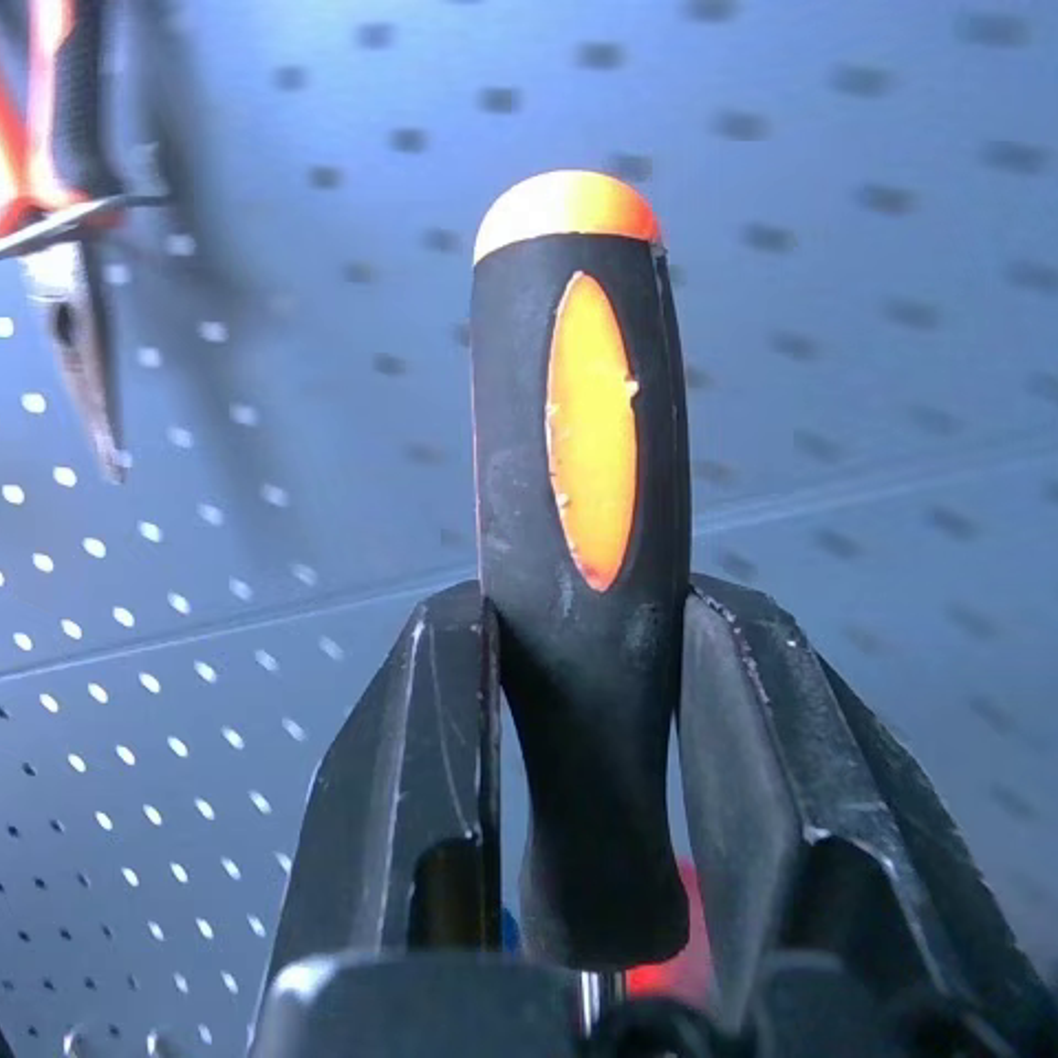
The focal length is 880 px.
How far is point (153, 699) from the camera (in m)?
0.30
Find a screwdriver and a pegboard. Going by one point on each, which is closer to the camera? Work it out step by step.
Screwdriver: at (578, 508), depth ≈ 8.9 cm
Pegboard: at (953, 331), depth ≈ 19.5 cm
Comparison: 8.9 < 19.5
Answer: screwdriver
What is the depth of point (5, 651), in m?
0.32
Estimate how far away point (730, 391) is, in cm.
21.6
